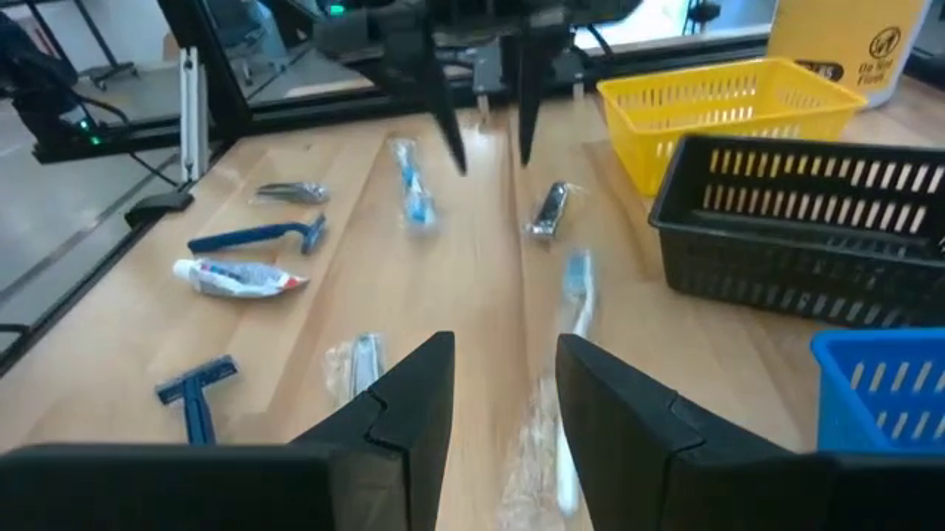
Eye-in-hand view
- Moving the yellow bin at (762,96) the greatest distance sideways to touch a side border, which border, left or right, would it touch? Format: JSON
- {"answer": "left"}
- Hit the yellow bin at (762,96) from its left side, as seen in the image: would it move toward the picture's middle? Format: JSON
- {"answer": "no"}
